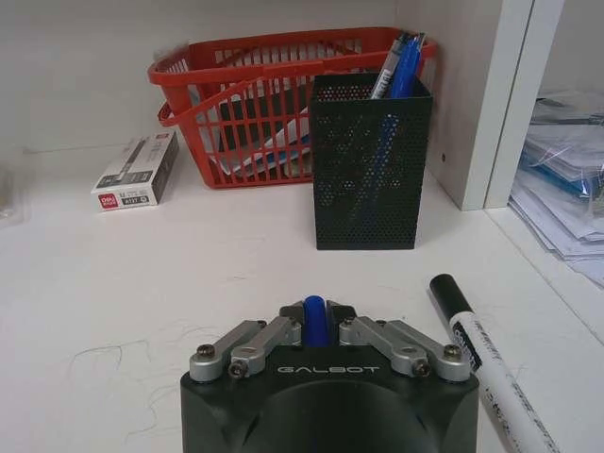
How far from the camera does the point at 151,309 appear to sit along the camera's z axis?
24.2cm

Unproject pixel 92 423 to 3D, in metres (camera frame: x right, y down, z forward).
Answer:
(-0.101, 0.095, 0.181)

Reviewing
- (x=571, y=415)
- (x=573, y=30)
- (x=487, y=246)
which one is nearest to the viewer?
(x=571, y=415)

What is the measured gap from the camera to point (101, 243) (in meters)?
0.309

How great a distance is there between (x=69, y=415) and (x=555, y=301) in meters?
0.277

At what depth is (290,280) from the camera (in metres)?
0.254

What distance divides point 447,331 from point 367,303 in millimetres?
49

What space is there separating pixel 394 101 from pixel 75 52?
16.29 inches

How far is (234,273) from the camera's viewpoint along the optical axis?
26.4 cm

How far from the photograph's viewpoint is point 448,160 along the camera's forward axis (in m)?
0.320

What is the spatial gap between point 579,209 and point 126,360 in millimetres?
321

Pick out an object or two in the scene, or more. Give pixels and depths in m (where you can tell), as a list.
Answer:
- black mesh pen holder [369,171]
- red mesh basket [247,104]
- dark cap [450,294]: 0.213 m
- small box [136,173]: 0.364 m
- blue pen [314,320]

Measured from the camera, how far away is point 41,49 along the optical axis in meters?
0.432

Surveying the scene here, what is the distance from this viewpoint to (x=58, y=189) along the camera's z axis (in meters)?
0.404

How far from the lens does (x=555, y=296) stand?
22.4cm

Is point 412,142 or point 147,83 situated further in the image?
point 147,83

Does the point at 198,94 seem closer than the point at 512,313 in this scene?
No

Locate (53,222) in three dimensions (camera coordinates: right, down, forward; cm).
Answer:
(-23.0, -0.7, 34.5)
